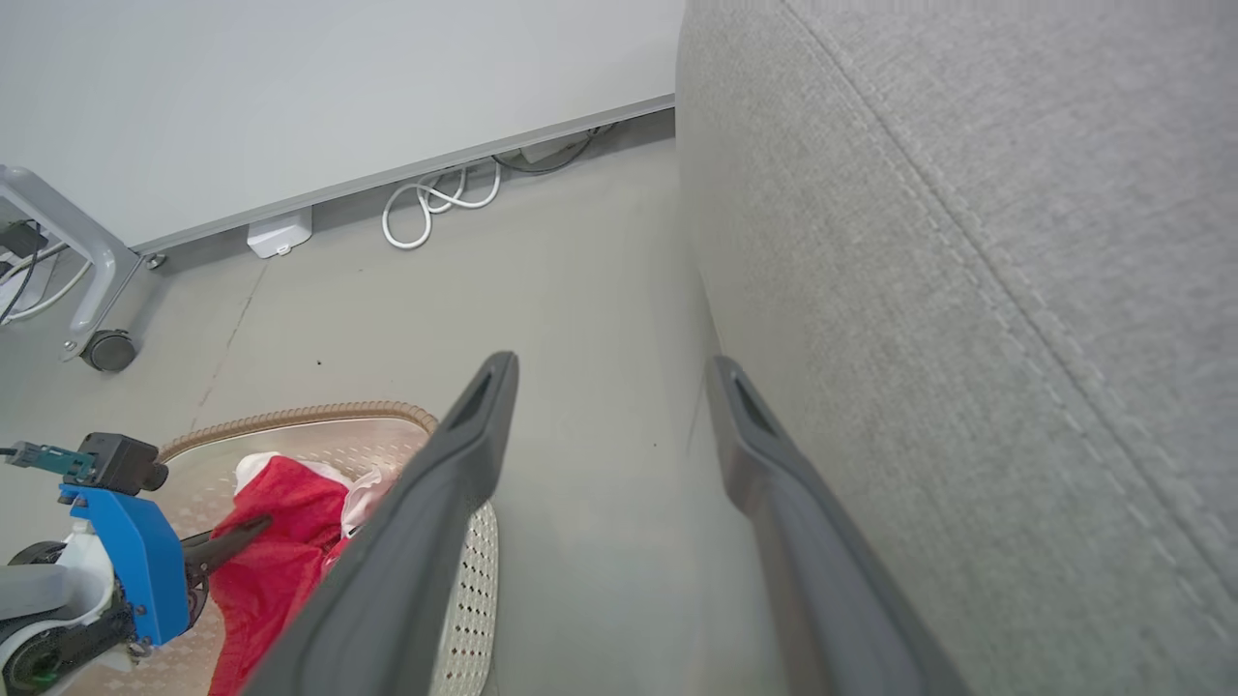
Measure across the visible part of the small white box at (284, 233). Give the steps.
Actual span ~ 10.2 cm
Opposite edges: (248, 244), (311, 226)
Span in pixels = sqrt((311 - 248)**2 + (244 - 226)**2) = 66 px
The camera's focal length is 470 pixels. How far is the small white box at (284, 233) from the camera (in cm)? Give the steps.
Distance = focal length * actual span / span in pixels = 470 * 10.2 / 66 = 72.6 cm
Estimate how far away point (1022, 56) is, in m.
0.129
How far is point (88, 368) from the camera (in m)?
0.698
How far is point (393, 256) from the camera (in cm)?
70.0
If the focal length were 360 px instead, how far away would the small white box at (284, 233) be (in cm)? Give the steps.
Distance = focal length * actual span / span in pixels = 360 * 10.2 / 66 = 55.6 cm
